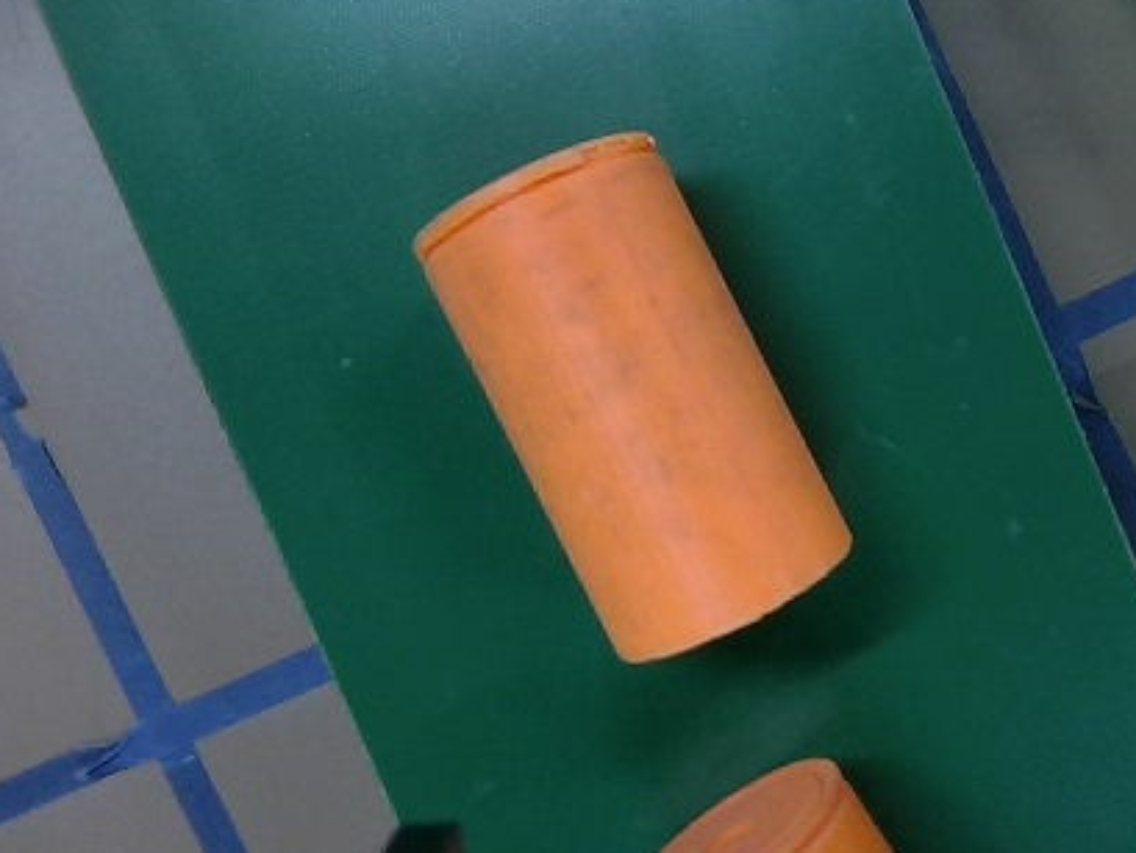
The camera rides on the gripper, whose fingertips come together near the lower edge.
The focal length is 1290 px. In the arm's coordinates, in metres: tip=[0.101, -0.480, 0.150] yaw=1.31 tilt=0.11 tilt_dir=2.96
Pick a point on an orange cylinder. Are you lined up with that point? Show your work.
Orange cylinder: pixel (587, 298)
Spot straight below the gripper: (824, 687)
Error right in the picture ≈ -0.039 m
Error up in the picture ≈ 0.071 m
Picture right, in the arm's axes = (cos(yaw), sin(yaw)) = (cos(1.31), sin(1.31)) = (0.258, 0.966)
Picture up, in the arm's axes = (-sin(yaw), cos(yaw)) = (-0.966, 0.258)
Move = error right × picture right + error up × picture up = -0.039 × (0.258, 0.966) + 0.071 × (-0.966, 0.258) = (-0.079, -0.019) m
New position = tip + move = (0.101, -0.480) + (-0.079, -0.019) = (0.022, -0.499) m
Distance to move = √((-0.079)² + (-0.019)²) = 0.081 m
Lined up (within 0.02 m)? 0.081 ≥ 0.02, so no
